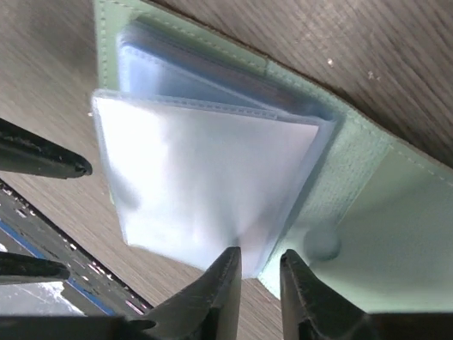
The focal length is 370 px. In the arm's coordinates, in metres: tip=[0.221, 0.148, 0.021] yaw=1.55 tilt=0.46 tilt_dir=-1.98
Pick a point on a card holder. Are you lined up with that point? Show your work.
Card holder: pixel (418, 244)
Where the gripper would land: (258, 254)
Error right in the image ≈ 0.054 m
Error up in the image ≈ 0.026 m
Image right, in the arm's axes = (cos(yaw), sin(yaw)) = (cos(1.55), sin(1.55)) = (0.021, 1.000)
Image up, in the arm's axes = (-sin(yaw), cos(yaw)) = (-1.000, 0.021)
Move = error right × image right + error up × image up = 0.054 × (0.021, 1.000) + 0.026 × (-1.000, 0.021) = (-0.025, 0.055) m
Target = tip + move = (0.221, 0.148) + (-0.025, 0.055) = (0.196, 0.203) m
Length of the move = √((-0.025)² + 0.055²) = 0.060 m
Lined up (within 0.02 m)? 0.060 ≥ 0.02, so no
